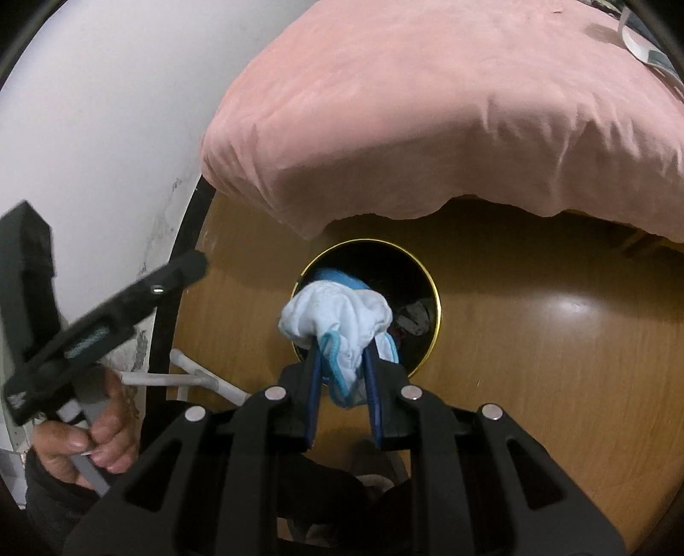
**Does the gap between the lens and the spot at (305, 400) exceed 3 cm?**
yep

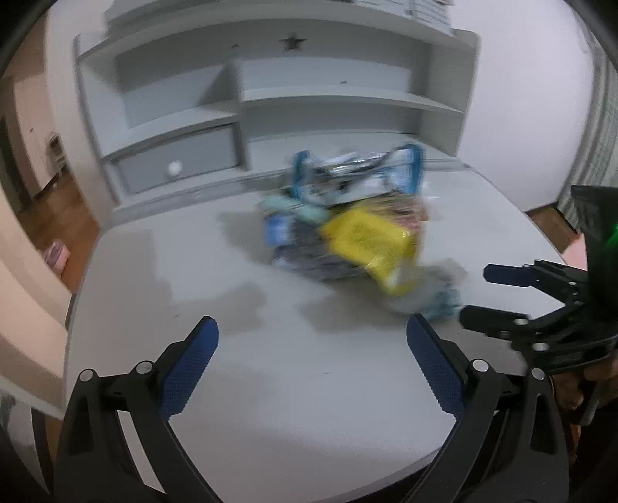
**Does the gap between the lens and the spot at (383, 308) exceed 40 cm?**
nope

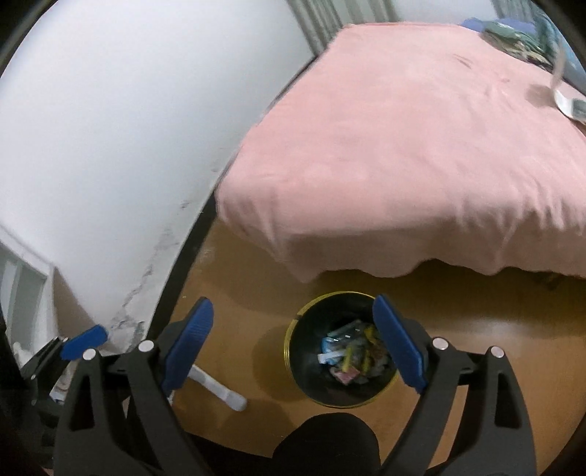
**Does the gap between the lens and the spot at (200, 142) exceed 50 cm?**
yep

